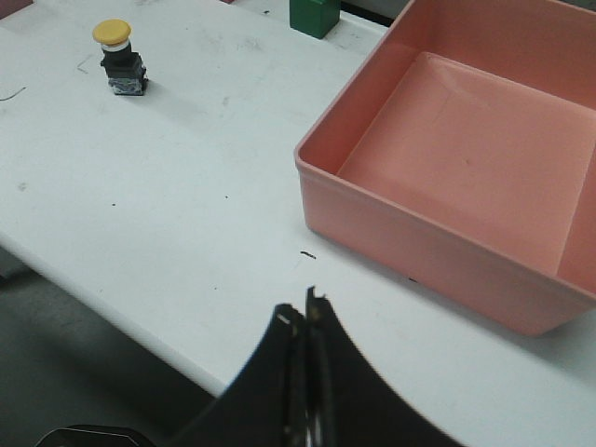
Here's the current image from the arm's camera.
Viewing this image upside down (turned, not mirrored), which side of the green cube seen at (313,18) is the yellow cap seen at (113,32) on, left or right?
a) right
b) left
a
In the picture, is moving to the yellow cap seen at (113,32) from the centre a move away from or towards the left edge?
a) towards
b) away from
a
